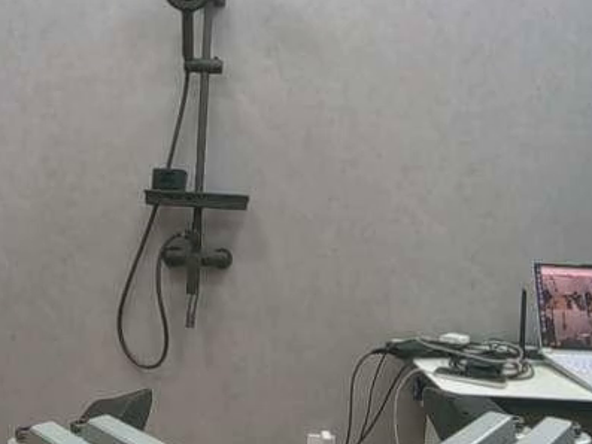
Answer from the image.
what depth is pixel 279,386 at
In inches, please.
67.6 in.

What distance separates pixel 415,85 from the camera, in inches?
68.0 in.

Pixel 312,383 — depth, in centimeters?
172.3 cm.

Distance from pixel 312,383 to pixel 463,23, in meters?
1.124 m.

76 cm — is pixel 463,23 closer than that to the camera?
No.

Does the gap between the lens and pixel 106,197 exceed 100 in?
No.

